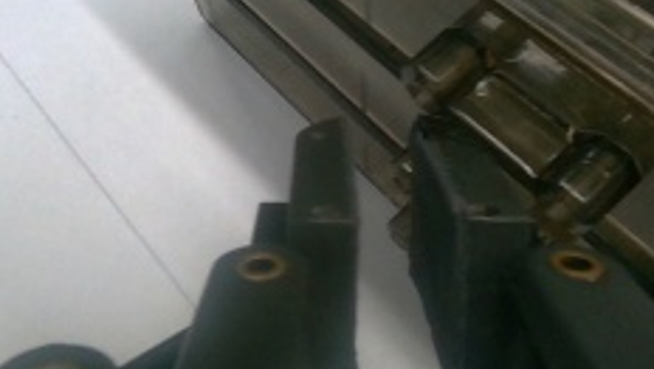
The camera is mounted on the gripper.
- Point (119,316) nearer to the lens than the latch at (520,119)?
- No.
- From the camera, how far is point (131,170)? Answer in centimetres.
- 18.6 centimetres.
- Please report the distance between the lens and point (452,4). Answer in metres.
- 0.088 metres.
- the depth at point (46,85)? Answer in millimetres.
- 201 millimetres.
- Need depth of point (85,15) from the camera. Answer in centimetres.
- 21.1 centimetres.
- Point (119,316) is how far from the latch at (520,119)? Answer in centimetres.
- 12.5 centimetres.
